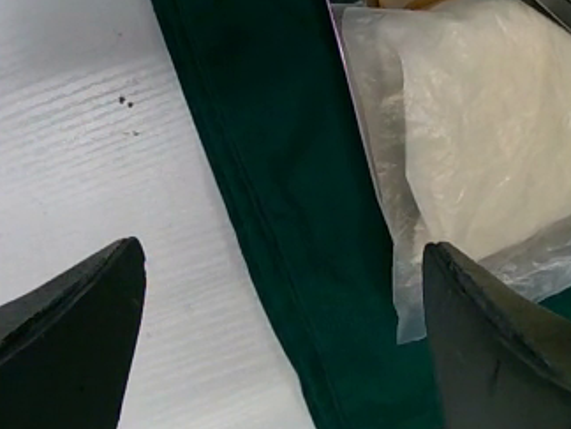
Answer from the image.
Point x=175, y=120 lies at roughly 217 millimetres from the camera.
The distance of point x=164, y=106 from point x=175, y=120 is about 6 millimetres.
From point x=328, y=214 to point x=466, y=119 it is 58 millimetres.
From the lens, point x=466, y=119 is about 208 millimetres away.
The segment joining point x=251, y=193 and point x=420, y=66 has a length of 70 millimetres.
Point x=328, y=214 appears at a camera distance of 239 millimetres.
